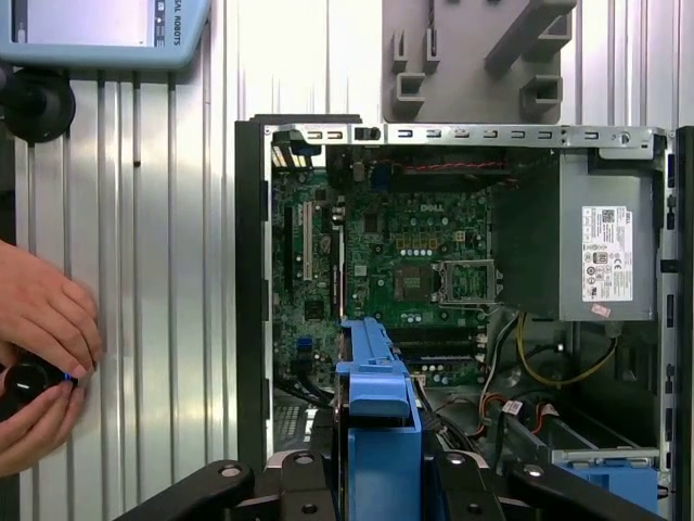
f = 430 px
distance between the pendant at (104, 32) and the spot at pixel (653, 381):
0.631m
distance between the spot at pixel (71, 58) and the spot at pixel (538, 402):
0.627m
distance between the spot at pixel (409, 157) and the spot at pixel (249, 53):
0.272m
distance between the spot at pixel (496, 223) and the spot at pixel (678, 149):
0.179m
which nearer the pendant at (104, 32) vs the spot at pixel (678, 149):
The spot at pixel (678, 149)
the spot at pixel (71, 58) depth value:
0.458m
